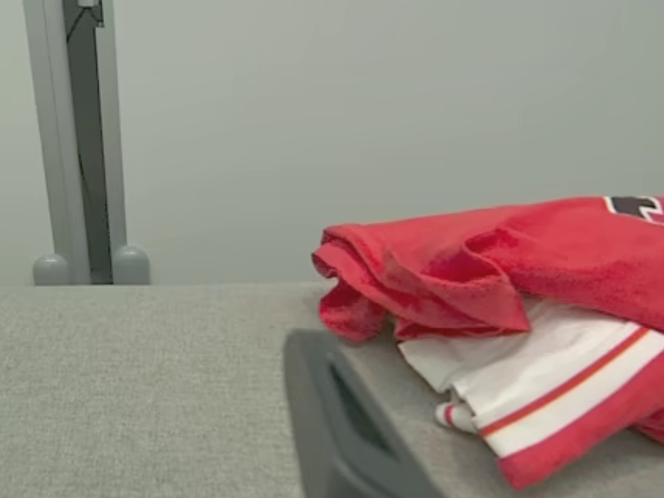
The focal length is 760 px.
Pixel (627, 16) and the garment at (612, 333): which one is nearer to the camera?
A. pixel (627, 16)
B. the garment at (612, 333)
B.
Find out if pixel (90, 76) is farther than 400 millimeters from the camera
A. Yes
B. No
A.
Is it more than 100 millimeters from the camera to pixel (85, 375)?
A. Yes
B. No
A.
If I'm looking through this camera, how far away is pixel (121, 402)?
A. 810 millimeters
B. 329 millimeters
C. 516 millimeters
B.
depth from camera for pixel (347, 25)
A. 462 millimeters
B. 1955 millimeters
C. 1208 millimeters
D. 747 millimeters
D.
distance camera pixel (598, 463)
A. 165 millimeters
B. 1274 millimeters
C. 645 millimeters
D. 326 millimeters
D.
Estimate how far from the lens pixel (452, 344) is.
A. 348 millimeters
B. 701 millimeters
A.
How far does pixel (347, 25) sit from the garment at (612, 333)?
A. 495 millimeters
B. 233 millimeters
A.
